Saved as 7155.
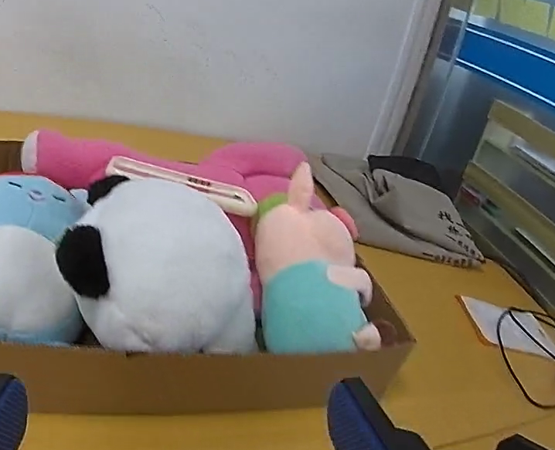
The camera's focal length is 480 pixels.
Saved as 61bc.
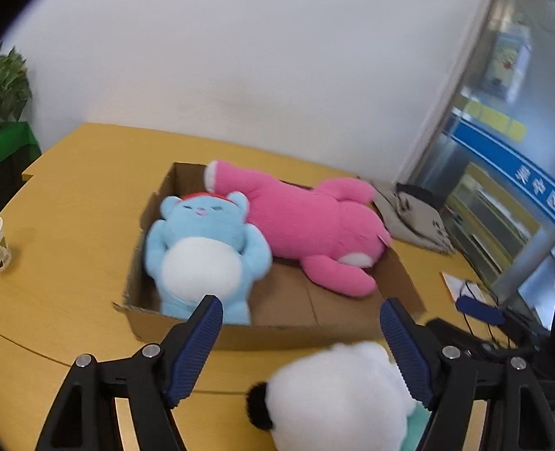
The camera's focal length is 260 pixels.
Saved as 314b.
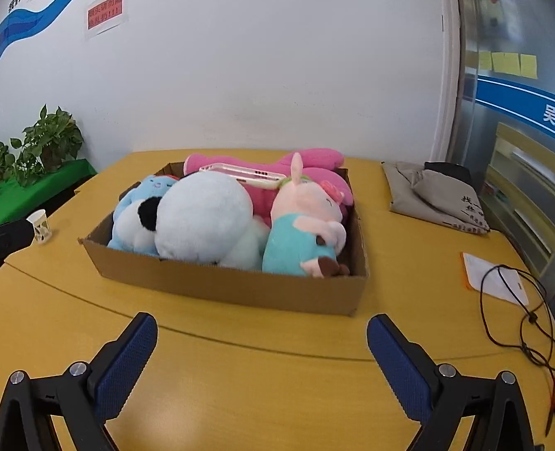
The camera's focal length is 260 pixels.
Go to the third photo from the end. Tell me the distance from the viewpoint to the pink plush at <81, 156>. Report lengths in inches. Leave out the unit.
18.5
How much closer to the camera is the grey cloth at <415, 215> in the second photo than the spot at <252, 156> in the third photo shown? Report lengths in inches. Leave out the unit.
4.8
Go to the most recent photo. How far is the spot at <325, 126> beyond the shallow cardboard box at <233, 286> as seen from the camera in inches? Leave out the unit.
20.9
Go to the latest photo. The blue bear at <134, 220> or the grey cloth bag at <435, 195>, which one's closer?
blue bear
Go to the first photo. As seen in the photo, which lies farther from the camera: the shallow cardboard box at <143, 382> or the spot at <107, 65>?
spot at <107, 65>
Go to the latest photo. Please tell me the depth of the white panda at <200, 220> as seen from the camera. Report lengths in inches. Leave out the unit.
12.1
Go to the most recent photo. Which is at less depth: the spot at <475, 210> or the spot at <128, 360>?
spot at <128, 360>
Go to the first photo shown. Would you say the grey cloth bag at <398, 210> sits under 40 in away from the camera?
yep
